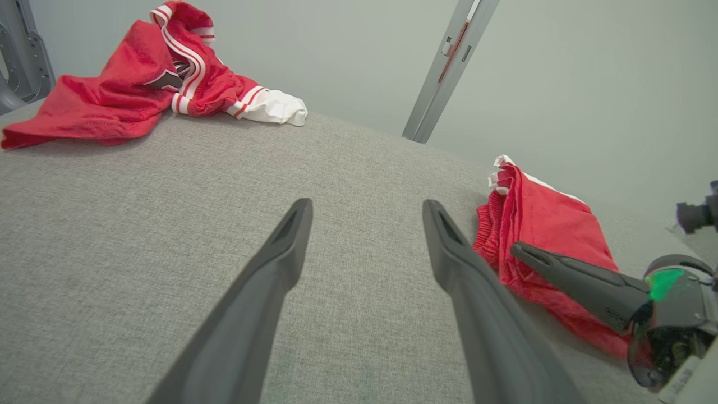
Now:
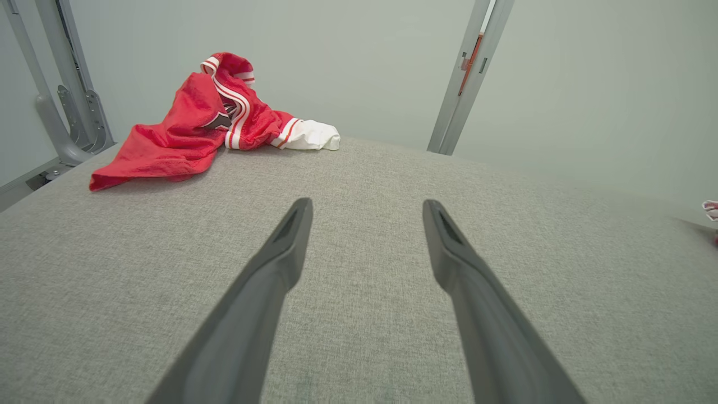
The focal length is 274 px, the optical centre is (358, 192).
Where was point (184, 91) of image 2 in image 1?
[126, 41]
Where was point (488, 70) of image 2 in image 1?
[471, 59]
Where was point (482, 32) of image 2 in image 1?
[469, 19]
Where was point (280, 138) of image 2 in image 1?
[236, 106]
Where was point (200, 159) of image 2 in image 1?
[139, 121]
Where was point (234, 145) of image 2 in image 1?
[182, 109]
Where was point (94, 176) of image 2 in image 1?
[6, 132]
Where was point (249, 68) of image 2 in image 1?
[209, 24]
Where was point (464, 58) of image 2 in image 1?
[449, 44]
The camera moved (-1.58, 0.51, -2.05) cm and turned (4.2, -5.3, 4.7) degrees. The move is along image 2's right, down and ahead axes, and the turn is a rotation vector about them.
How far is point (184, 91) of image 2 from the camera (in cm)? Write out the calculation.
Same point in image 1: (126, 41)
Lens distortion: too large to triangulate
Depth ≈ 32.3 cm
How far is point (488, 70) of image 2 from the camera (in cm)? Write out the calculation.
Same point in image 1: (471, 59)
Lens distortion: small
Without the rotation = (471, 59) rotated by (-4.2, 5.3, -4.7) degrees = (487, 68)
Parallax in y = 68 − 70 = -2 px, too small to triangulate
Depth ≈ 65.2 cm
